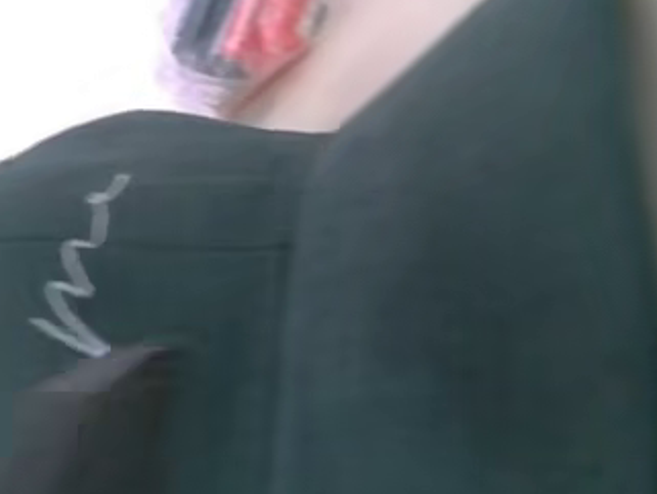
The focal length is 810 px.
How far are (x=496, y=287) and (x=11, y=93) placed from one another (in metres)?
0.66

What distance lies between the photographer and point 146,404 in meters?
0.09

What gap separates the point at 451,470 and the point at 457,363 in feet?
0.05

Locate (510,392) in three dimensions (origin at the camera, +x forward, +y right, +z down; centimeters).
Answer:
(10.7, 2.5, 2.0)

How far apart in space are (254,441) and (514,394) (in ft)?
0.18

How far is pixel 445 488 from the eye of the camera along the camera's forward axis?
11.3 centimetres

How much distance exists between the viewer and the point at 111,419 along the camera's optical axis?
0.257ft

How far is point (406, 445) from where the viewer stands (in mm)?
118

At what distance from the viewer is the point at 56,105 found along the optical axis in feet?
2.31

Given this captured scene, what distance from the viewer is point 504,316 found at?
0.363 feet

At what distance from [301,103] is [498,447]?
0.30 m

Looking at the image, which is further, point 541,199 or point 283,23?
point 283,23

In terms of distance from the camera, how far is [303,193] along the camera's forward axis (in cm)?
16.5

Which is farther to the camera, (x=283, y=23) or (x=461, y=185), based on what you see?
(x=283, y=23)

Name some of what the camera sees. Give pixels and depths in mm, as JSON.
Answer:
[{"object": "brim", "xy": [461, 415], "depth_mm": 113}]

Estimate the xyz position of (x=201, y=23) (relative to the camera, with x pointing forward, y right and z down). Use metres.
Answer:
(0.440, -0.068, -0.119)

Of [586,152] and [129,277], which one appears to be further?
[129,277]

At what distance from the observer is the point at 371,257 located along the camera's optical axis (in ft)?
0.44
